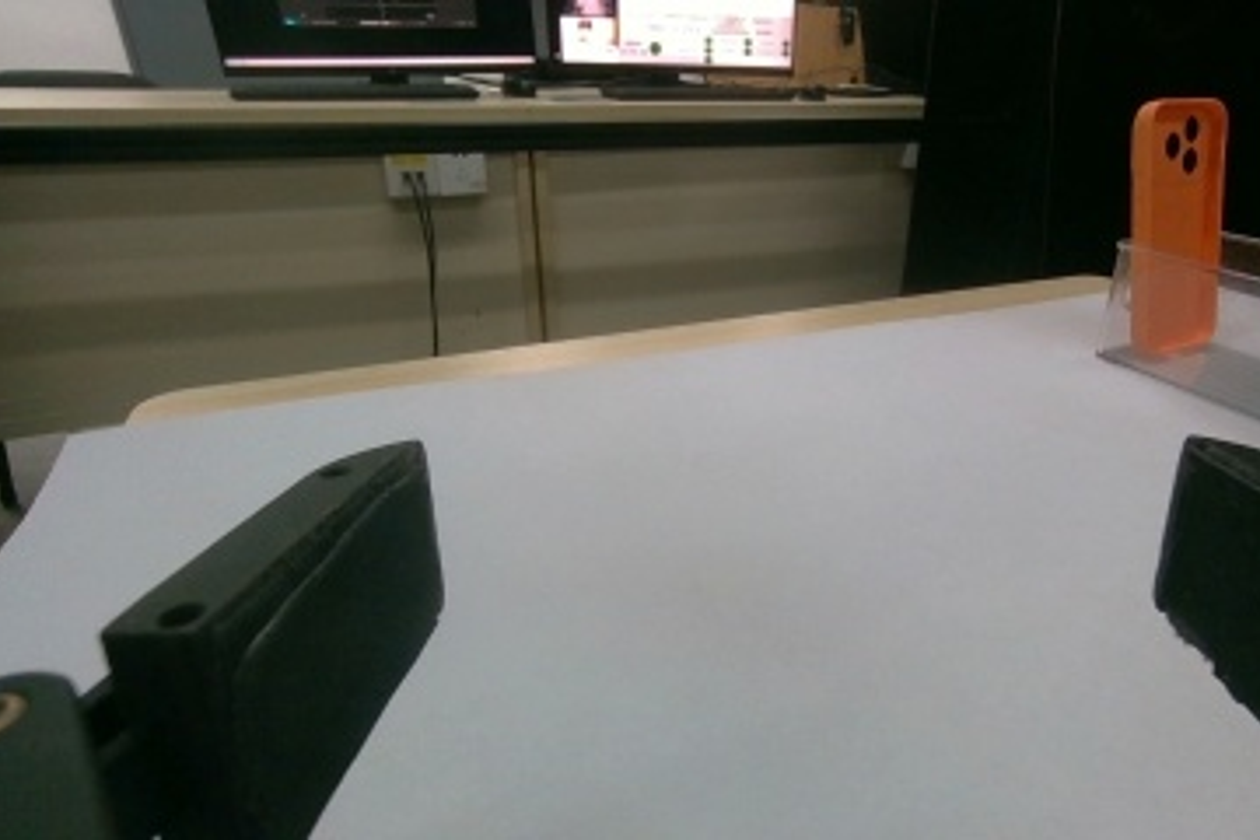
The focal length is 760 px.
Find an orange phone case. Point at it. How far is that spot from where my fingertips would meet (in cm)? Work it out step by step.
Where the fingertips would meet: at (787, 470), depth ≈ 11.4 cm
Orange phone case: at (1177, 124), depth ≈ 45.5 cm
Forward = object depth - fingertip depth = 45.5 - 11.4 = 34.1 cm
Right of the fingertips ≈ 26.5 cm
Down from the fingertips ≈ -18.6 cm
Distance = sqrt(forward^2 + right^2 + down^2) = sqrt(34.1^2 + 26.5^2 + (-18.6)^2) = 47.0 cm
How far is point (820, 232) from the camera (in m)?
1.801
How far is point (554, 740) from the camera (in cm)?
21.1
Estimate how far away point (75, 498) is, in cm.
31.4
